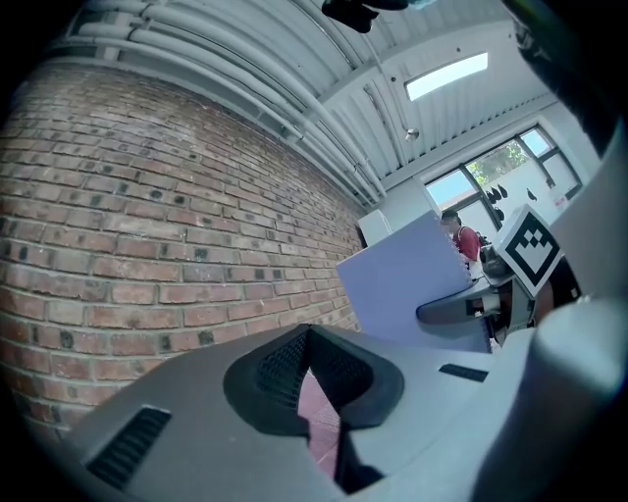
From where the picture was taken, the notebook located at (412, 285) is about 0.18 m away.
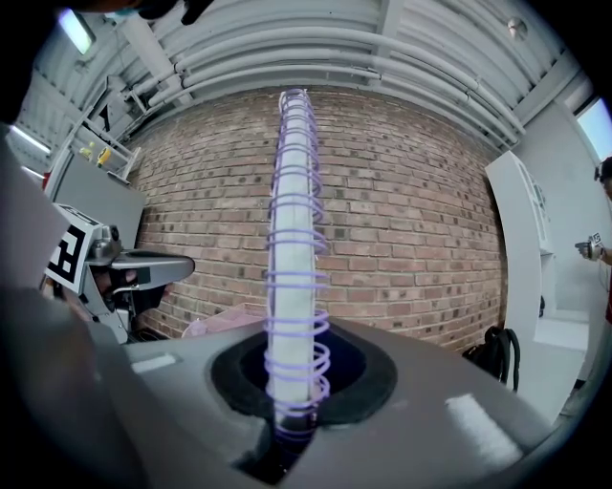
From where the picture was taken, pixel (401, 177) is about 0.61 m away.
